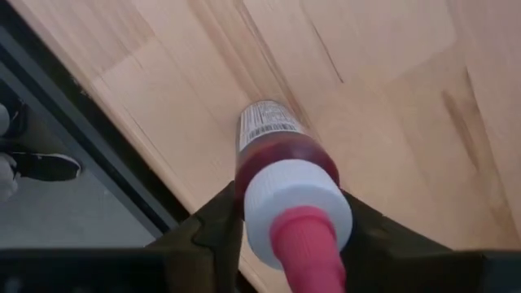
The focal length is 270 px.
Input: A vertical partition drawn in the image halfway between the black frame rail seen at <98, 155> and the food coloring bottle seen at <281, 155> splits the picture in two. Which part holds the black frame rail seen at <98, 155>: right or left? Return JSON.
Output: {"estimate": "left"}
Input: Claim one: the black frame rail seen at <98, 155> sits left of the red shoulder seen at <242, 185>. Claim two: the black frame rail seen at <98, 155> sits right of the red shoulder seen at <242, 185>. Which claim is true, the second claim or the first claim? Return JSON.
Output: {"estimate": "the first claim"}
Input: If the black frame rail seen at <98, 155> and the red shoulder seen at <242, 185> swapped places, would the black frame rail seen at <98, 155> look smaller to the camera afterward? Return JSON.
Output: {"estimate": "no"}
